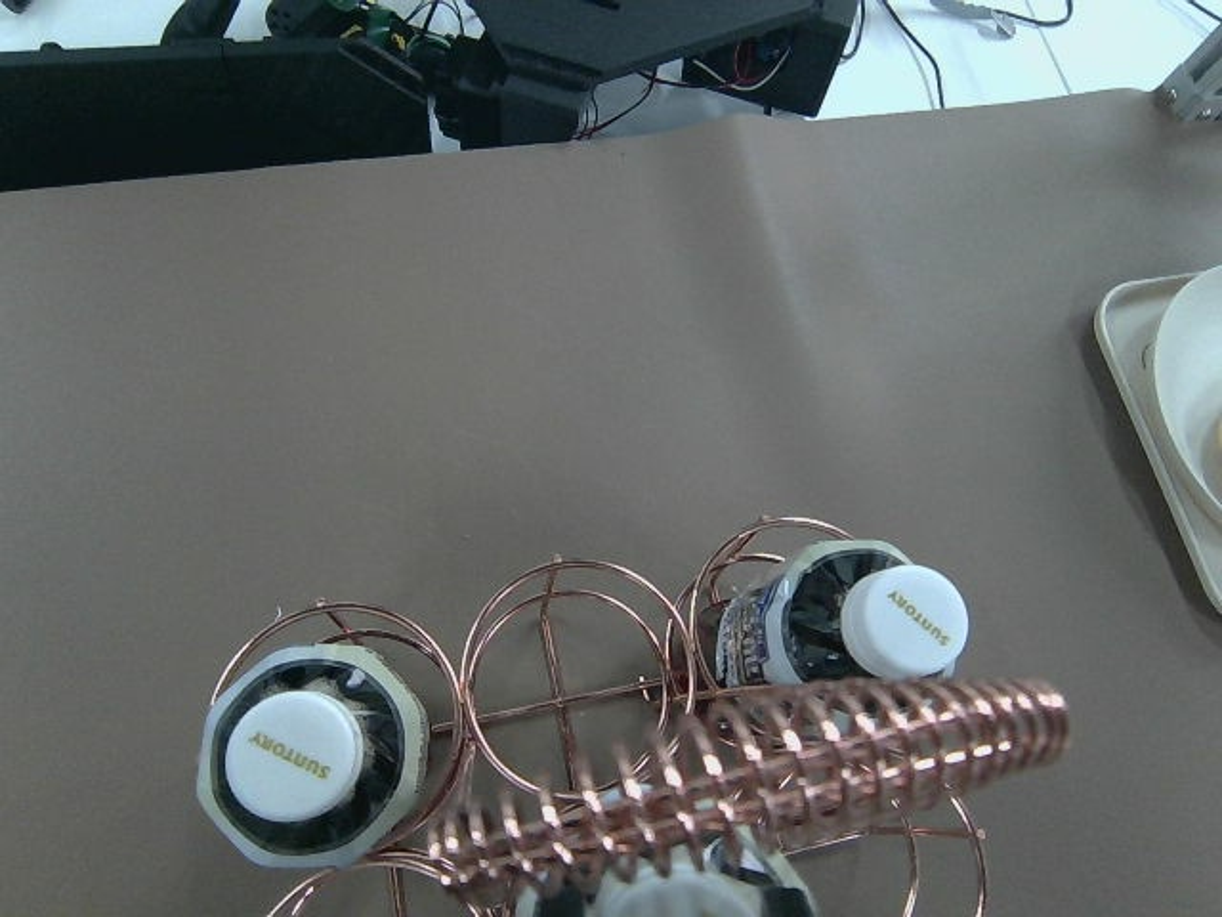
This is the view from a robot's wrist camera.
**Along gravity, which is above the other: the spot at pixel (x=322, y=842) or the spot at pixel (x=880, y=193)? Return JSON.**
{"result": "spot at pixel (x=322, y=842)"}

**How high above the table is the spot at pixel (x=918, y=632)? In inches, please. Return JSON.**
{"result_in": 8.3}

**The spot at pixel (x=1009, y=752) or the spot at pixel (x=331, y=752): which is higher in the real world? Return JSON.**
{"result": "spot at pixel (x=1009, y=752)"}

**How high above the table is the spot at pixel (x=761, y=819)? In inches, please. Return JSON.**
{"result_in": 10.4}

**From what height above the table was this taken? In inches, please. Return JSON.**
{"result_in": 17.4}

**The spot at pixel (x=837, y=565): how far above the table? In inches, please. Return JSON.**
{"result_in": 6.9}

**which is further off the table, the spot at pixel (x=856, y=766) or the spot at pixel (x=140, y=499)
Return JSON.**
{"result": "spot at pixel (x=856, y=766)"}

